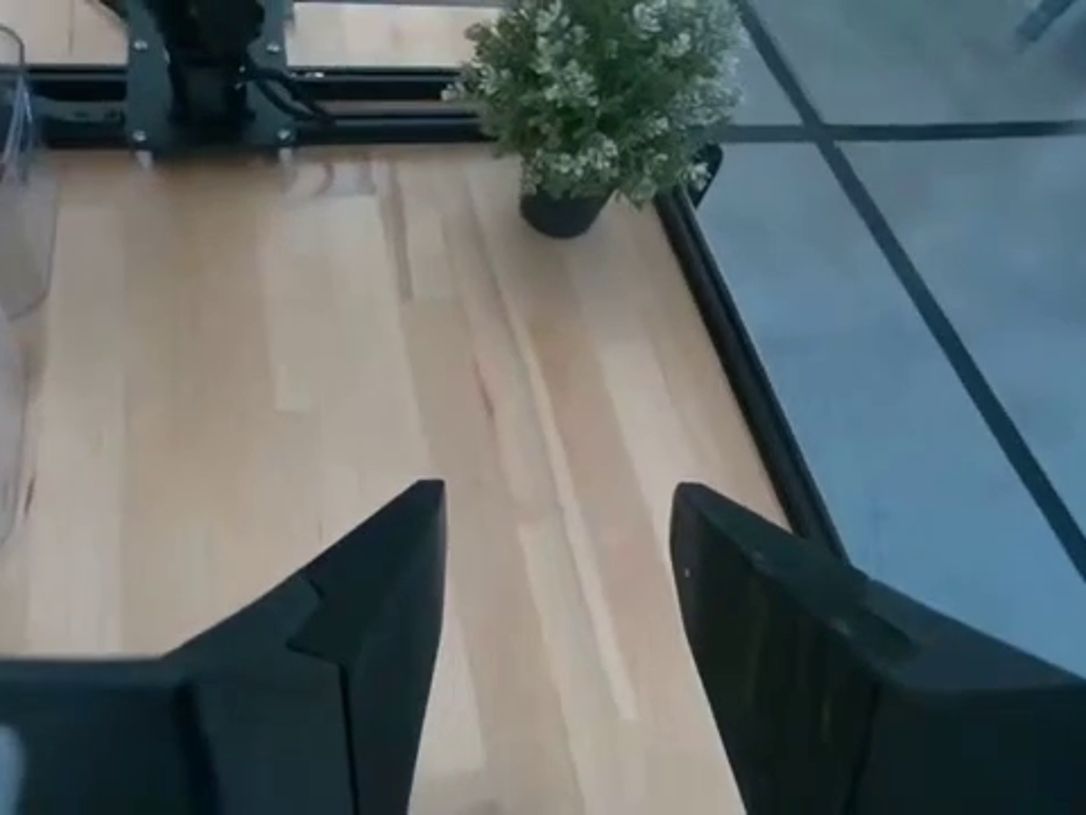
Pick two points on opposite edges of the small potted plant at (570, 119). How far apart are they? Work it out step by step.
Actual span ≈ 16.3 cm
Edge pixels: (480, 119), (727, 119)
Apparent span = 727 - 480 = 247 px
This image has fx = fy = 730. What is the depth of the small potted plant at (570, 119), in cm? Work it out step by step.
Distance from the camera = focal length × actual span / apparent span = 730 × 16.3 / 247 = 48.2 cm
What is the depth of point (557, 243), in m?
0.606
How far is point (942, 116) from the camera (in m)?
2.344
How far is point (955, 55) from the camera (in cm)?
254.5
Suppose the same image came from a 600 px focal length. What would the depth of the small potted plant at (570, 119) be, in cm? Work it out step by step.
Distance from the camera = focal length × actual span / apparent span = 600 × 16.3 / 247 = 39.6 cm
